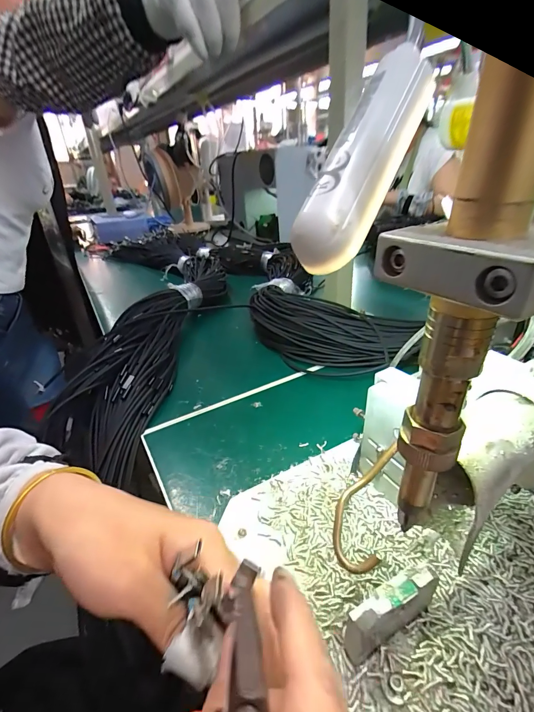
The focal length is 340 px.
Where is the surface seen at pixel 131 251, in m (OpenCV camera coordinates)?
(-0.439, -0.340, 1.101)

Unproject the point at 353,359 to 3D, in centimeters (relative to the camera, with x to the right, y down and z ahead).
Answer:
(11.0, 0.5, 43.3)

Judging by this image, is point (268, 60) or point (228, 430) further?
point (268, 60)

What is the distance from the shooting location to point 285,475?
27.6 cm

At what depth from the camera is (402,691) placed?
15.8 cm

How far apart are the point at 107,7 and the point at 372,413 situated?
1.480 ft

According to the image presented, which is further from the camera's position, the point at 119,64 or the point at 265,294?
the point at 265,294

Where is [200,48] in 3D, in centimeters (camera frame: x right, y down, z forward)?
(-5.8, -27.0, 29.9)

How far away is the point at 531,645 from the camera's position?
0.556 ft

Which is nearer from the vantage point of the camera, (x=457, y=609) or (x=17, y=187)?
(x=457, y=609)

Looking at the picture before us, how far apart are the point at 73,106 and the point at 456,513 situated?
0.588 m

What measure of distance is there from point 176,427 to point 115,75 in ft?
1.313

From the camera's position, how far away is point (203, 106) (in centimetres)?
104.6

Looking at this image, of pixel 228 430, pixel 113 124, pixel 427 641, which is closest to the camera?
pixel 427 641

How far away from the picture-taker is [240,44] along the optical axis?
82.3 centimetres

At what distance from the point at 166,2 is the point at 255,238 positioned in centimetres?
90.7

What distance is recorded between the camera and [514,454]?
0.131 meters

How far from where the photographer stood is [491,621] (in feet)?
0.583

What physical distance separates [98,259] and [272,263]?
695 millimetres

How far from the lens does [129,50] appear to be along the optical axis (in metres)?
0.354

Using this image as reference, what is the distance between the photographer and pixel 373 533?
0.748 feet

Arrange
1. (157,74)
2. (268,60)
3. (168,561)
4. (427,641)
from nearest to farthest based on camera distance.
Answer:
(168,561), (427,641), (268,60), (157,74)

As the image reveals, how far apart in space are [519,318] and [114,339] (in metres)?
0.468
